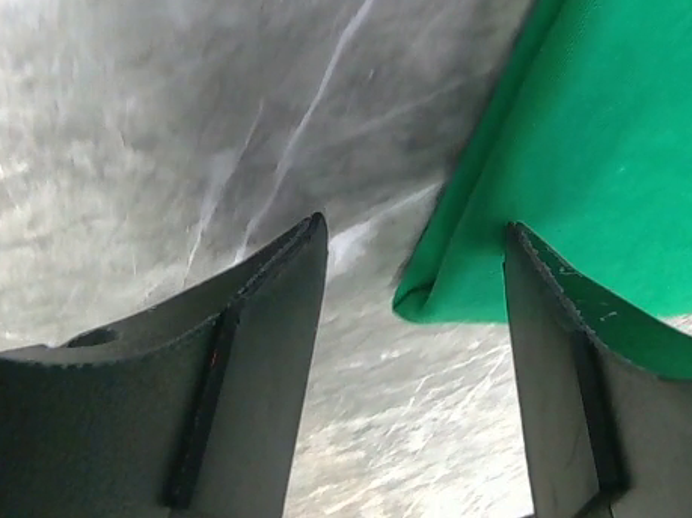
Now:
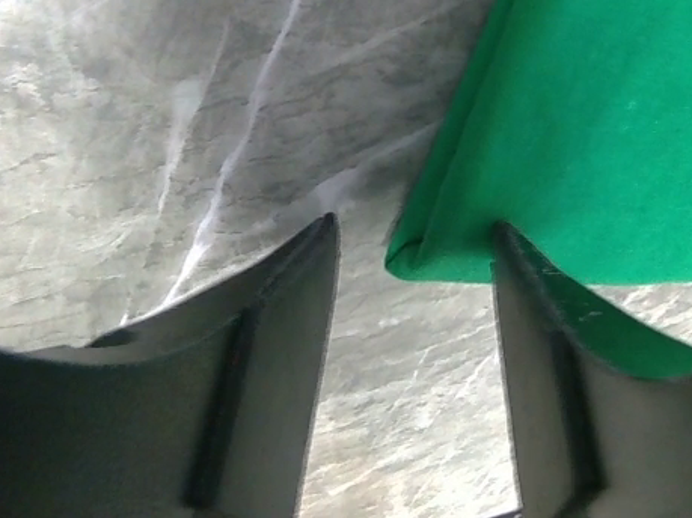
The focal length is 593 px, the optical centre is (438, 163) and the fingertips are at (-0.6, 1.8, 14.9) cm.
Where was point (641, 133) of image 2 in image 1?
[629, 192]
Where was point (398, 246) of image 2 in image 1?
[406, 290]
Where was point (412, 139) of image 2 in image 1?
[420, 195]
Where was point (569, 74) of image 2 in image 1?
[567, 146]
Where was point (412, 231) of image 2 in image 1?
[421, 274]
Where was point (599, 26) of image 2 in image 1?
[596, 104]
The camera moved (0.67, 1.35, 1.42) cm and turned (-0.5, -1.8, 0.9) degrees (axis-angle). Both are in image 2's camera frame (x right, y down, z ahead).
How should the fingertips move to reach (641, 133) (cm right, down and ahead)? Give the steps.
Same point in image 1: (629, 192)
Lens distortion: small
Corrected for the turn = (629, 192) rotated by (0.5, 1.8, -0.9) degrees = (650, 184)
Disparity in y = 184 − 133 = 51 px
Pixels from centre = 184 − 163 = 21 px
Depth = (focal length × move down − pixels from centre × move ahead) ÷ disparity = (593 × 1.35 − 21 × 1.42) ÷ 51 = (800.55 − 29.82) ÷ 51 = 770.73 ÷ 51 = 15.1 cm
Right of the camera = (x − centre x) × depth ÷ focal length = (641 − 438) × 15.1 ÷ 593 = 5.2 cm
Down from the camera = (y − centre y) × depth ÷ focal length = (133 − 163) × 15.1 ÷ 593 = -0.8 cm
From the fingertips = (right, down, depth) − fingertips = (5.2, -0.8, 15.1) − (-0.6, 1.8, 14.9) = (5.8, -2.6, 0.2) cm
Between the fingers? no
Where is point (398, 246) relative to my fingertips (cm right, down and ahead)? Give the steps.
Same point in image 1: (406, 290)
Lens distortion: small
Corrected for the turn = (406, 290) rotated by (0.5, 1.8, -0.9) degrees = (427, 285)
Disparity in y = 285 − 246 = 39 px
Pixels from centre = 285 − 163 = 122 px
Depth = (focal length × move down − pixels from centre × move ahead) ÷ disparity = (593 × 1.35 − 122 × 1.42) ÷ 39 = (800.55 − 173.24) ÷ 39 = 627.31 ÷ 39 = 16.1 cm
Right of the camera = (x − centre x) × depth ÷ focal length = (398 − 438) × 16.1 ÷ 593 = -1.1 cm
Down from the camera = (y − centre y) × depth ÷ focal length = (246 − 163) × 16.1 ÷ 593 = 2.3 cm
From the fingertips = (right, down, depth) − fingertips = (-1.1, 2.3, 16.1) − (-0.6, 1.8, 14.9) = (-0.5, 0.5, 1.2) cm
Between the fingers? maybe
